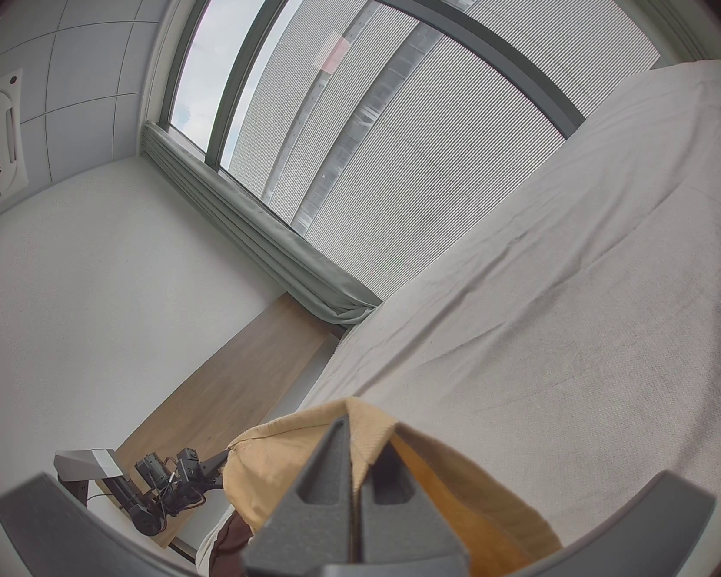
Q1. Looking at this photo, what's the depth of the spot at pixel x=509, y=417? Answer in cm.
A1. 19 centimeters

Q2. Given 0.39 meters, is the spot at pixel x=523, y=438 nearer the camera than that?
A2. yes

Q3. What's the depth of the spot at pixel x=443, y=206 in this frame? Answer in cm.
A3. 99 centimeters

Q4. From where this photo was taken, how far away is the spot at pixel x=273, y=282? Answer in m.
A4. 1.44 meters

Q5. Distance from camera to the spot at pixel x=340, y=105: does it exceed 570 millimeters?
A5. yes

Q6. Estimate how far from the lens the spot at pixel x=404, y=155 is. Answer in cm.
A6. 95 centimeters

